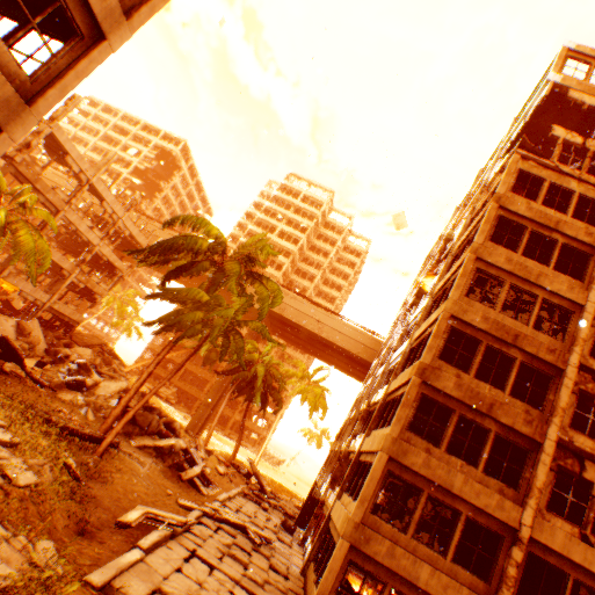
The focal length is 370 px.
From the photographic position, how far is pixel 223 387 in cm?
4560

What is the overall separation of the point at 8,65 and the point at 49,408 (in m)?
15.6

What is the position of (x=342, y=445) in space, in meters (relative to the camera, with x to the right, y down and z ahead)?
(3.21, 10.51, 25.86)

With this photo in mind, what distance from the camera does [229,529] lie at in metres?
15.8

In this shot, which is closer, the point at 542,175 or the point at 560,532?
the point at 560,532

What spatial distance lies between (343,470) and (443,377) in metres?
9.50

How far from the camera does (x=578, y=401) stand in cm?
1597

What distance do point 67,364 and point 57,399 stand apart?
6021 mm

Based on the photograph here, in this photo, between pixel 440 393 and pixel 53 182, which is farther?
pixel 53 182

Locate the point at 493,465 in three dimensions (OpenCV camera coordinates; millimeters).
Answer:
(11298, 9703, 20813)

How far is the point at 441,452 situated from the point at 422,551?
3.14 m

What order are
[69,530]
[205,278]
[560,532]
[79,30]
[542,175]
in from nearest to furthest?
[79,30] < [69,530] < [560,532] < [542,175] < [205,278]

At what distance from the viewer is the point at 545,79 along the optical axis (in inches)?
788

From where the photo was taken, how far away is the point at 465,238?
64.0 ft

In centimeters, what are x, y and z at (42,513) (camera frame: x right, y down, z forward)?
(-597, 506, 872)

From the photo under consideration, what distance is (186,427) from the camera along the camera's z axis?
43402 mm

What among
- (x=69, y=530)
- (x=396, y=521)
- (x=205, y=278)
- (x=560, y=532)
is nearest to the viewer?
(x=69, y=530)

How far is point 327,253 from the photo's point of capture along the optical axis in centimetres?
7532

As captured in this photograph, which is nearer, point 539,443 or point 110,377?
point 539,443

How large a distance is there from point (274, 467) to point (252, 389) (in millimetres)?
21920

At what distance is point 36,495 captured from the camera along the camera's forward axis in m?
8.90

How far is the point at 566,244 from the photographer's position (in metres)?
16.0

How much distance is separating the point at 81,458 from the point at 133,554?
5.88 metres
